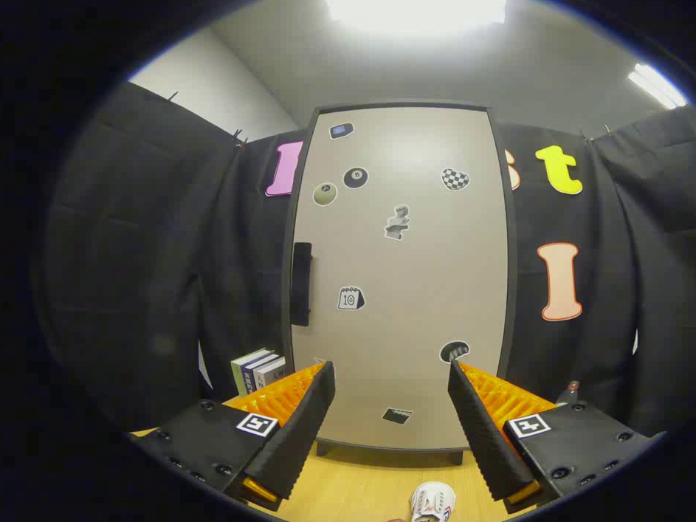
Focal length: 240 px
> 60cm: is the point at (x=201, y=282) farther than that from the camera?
Yep
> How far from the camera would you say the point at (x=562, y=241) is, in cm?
56.3cm
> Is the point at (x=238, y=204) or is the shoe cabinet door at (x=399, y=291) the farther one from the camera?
The point at (x=238, y=204)
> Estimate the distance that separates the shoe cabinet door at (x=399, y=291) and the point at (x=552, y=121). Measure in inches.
74.6in
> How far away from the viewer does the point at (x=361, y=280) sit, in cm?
37.1cm
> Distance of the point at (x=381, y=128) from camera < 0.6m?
Yep
